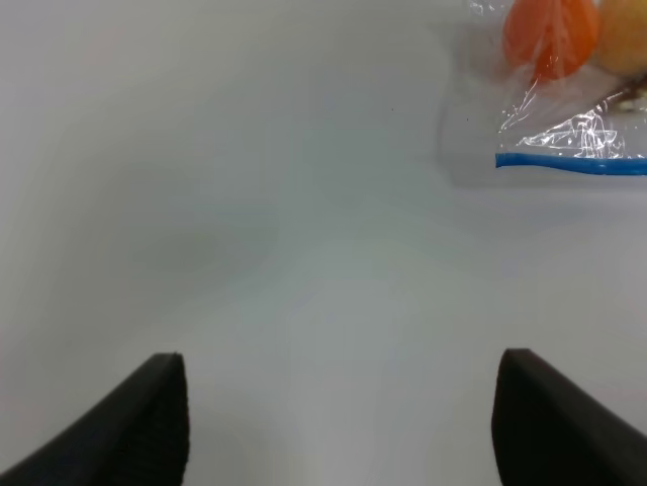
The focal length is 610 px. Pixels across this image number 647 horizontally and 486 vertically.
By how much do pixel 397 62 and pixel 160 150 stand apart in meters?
0.222

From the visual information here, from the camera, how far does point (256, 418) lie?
13.95 inches

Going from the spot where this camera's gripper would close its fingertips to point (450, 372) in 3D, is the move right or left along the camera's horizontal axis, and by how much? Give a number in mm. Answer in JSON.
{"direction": "right", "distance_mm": 71}

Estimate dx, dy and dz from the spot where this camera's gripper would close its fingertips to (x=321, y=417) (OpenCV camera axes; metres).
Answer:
(-0.008, 0.069, 0.233)

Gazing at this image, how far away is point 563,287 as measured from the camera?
0.417 meters

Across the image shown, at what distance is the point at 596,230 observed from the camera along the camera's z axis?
0.447 metres

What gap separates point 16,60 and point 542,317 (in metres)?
0.471

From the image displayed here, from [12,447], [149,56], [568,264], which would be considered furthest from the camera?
[149,56]

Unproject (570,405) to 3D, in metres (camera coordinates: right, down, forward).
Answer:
(0.038, 0.025, 0.097)

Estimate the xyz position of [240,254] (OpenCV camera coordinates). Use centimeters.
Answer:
(-6.1, 0.5, 42.2)

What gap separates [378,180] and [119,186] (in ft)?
0.628

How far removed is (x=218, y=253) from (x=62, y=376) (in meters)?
0.122

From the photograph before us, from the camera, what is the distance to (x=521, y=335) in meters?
0.394

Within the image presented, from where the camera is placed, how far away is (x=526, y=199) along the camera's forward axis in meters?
0.461

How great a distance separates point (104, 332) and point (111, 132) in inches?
6.91

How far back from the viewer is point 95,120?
488 mm

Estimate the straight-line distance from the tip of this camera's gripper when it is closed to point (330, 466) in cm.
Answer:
23.4

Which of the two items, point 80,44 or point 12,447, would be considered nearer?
point 12,447

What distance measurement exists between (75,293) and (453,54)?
37.6 centimetres

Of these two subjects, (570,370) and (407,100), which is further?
(407,100)

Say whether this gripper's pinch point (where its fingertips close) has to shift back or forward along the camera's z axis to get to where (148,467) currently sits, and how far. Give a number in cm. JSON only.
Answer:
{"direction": "back", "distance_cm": 2.3}

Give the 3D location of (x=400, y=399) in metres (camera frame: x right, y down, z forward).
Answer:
(0.043, 0.090, 0.365)

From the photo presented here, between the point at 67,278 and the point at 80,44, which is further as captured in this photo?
the point at 80,44

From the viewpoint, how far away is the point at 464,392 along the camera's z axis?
36.9cm

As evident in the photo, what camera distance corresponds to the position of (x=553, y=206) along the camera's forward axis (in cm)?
45.9

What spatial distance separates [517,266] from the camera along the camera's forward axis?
1.394 feet

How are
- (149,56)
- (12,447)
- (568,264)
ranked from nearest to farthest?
(12,447), (568,264), (149,56)
